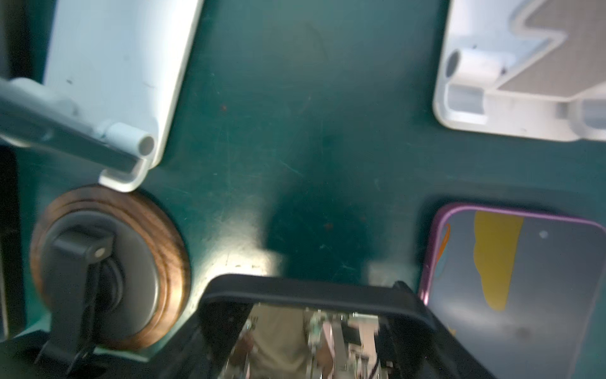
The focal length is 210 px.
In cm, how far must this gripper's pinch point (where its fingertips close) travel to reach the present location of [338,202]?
4.5

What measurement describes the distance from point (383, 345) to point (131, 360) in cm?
14.7

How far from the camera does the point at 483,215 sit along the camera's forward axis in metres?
0.102

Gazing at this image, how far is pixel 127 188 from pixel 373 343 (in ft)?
0.421

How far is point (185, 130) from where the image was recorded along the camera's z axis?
0.112m

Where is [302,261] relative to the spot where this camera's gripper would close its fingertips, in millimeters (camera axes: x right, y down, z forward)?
(0, -7, 21)

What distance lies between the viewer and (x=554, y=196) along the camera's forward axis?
10.1 centimetres

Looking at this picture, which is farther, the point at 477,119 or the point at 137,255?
the point at 137,255

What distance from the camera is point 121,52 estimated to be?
9.7cm

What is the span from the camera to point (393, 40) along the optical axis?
0.098 meters

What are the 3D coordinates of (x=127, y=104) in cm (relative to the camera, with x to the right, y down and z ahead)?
(-8.3, -3.1, 10.0)

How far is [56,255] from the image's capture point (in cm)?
10.1

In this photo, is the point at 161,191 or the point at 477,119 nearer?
the point at 477,119

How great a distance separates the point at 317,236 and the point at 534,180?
107 mm

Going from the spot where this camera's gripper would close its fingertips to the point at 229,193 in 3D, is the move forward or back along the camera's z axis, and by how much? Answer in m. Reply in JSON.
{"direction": "forward", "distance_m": 0.020}

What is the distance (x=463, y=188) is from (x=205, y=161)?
13.2cm

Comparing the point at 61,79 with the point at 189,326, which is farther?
the point at 61,79

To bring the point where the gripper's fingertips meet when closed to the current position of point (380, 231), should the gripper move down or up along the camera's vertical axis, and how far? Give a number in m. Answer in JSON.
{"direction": "up", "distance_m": 0.023}

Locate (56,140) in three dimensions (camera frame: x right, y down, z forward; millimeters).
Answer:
(-70, -9, 60)

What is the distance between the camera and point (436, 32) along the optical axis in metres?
0.096

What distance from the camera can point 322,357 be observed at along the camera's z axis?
0.317 feet

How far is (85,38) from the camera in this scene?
0.320 feet

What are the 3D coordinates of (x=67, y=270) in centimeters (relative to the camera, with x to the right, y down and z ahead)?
(-11.3, 4.3, 10.1)

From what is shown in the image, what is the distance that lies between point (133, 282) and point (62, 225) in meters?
0.047

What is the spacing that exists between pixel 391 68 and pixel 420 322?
0.316 feet
